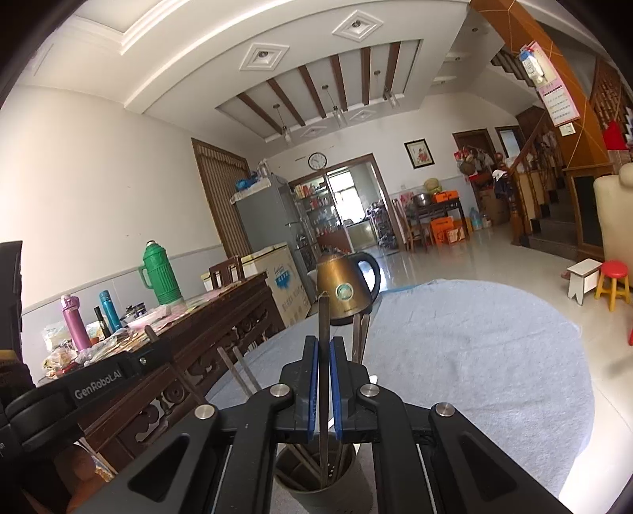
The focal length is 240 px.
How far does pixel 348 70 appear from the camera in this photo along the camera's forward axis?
89.88 inches

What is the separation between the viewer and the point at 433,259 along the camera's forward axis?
124.22 inches

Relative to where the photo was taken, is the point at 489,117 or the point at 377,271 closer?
the point at 377,271

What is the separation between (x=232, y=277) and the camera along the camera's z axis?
1.557m

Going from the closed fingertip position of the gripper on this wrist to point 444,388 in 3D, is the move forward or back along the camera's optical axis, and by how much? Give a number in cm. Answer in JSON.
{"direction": "forward", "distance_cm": 19.3}

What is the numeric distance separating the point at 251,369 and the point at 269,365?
0.055 meters

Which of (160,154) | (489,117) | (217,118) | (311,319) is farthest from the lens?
(489,117)

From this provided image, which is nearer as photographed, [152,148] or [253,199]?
[152,148]

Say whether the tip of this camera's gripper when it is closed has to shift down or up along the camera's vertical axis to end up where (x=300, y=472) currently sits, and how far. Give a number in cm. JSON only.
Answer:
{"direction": "down", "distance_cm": 16.0}

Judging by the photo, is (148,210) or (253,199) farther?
(253,199)

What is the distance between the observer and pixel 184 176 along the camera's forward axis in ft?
7.024

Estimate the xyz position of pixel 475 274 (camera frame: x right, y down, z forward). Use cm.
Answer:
(159.1, -4.1, 214.2)

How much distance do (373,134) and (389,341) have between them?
15.557 feet

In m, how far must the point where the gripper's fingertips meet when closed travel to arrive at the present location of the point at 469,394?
0.302

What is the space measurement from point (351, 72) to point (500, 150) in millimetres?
3760

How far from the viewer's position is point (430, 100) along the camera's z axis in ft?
11.853

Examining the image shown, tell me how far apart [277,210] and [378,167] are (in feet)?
8.108

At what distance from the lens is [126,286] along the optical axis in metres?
1.256

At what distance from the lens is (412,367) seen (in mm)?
407

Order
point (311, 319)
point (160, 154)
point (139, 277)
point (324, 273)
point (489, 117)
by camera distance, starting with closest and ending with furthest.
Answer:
point (324, 273) → point (311, 319) → point (139, 277) → point (160, 154) → point (489, 117)

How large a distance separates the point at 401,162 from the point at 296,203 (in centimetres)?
221.6

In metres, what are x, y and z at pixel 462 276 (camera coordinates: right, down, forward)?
(1.481, -0.021, 2.241)

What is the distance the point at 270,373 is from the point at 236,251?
2501 mm

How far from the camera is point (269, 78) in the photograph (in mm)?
1954

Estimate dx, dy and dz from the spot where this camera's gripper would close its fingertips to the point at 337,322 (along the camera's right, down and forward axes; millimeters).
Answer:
(50, 93, 593)

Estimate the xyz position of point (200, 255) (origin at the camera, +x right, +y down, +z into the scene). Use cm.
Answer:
(-117.7, -22.9, 216.8)

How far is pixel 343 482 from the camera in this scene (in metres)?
0.146
